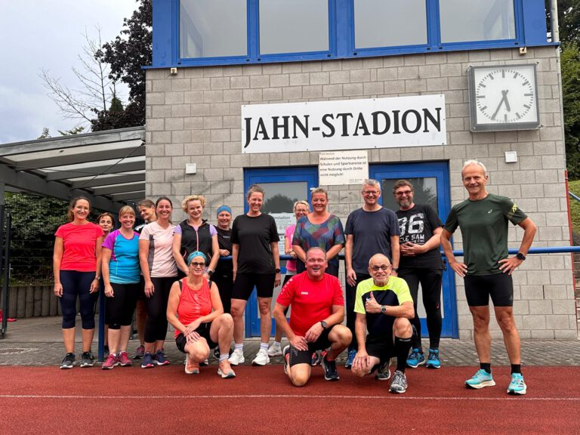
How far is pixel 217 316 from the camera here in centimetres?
507

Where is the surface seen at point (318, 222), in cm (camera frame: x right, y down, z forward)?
(30, 5, 546)

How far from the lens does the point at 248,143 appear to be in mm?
7895

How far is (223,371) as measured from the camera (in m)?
4.87

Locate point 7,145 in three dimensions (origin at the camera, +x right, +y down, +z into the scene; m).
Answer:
(-4.70, -1.20, 8.48)

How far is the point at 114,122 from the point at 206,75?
14.2 m

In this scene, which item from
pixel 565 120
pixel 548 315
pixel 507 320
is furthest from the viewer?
pixel 565 120

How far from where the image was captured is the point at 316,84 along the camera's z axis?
786cm

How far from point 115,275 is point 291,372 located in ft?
7.51

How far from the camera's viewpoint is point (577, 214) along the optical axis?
13.8 m

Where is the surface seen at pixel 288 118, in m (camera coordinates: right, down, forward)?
(-0.03, -1.52, 7.85)

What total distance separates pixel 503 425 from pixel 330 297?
1861 millimetres

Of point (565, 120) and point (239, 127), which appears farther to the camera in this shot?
point (565, 120)

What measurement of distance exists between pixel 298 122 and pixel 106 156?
12.9ft

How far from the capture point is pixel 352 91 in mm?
7797

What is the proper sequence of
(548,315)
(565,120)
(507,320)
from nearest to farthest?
(507,320) → (548,315) → (565,120)

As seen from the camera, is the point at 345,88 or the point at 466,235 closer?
the point at 466,235

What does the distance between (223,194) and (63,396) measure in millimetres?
4115

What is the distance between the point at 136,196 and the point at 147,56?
33.0ft

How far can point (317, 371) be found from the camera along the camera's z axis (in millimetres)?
5055

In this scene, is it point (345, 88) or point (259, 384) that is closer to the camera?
point (259, 384)

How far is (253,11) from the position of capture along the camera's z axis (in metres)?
8.09

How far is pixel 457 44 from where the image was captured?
773 cm
